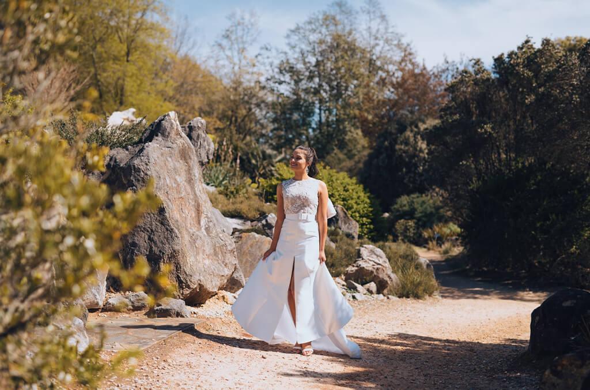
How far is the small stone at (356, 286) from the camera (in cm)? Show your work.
Edge pixels: (345, 282), (367, 292)
Real span: about 44.6 cm
Apparent span = sqrt((367 - 345)^2 + (292 - 282)^2) = 24 px
Focal length: about 560 px
Distance = focal length * real span / apparent span = 560 * 44.6 / 24 = 1040.7 cm
